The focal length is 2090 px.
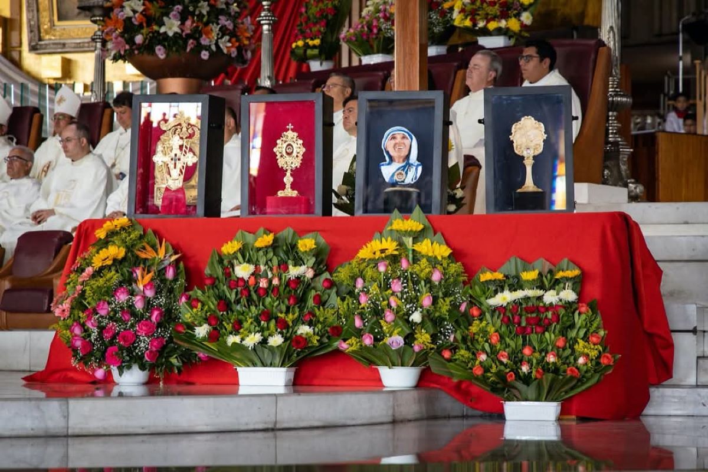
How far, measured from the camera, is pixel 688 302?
735 centimetres

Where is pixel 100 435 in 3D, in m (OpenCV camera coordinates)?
(-0.66, 0.52, 5.43)

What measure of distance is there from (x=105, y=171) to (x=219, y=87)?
4.64 feet

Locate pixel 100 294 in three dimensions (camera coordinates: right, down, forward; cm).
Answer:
(-75, 17, 615)

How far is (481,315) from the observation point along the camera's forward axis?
19.3 feet

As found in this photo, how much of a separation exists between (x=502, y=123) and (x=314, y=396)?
1.14 metres

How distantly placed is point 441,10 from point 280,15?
2852 millimetres

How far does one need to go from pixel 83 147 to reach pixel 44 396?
222 inches

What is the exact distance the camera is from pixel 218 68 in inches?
417

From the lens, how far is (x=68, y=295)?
20.8ft

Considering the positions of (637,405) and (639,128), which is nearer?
(637,405)

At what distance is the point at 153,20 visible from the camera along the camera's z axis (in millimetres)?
10257

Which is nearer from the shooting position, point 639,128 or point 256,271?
point 256,271

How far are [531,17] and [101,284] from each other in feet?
18.5

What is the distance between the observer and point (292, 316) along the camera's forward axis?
6.02 metres

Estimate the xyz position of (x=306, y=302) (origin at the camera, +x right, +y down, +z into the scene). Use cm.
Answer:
(-14, 20, 611)

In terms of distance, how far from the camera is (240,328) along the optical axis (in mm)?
6009

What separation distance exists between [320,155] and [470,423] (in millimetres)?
1015

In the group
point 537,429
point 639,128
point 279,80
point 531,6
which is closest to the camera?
point 537,429

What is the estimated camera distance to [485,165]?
6238 millimetres

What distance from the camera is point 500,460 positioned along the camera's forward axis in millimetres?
4573

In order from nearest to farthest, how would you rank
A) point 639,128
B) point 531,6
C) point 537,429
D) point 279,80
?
point 537,429, point 531,6, point 279,80, point 639,128
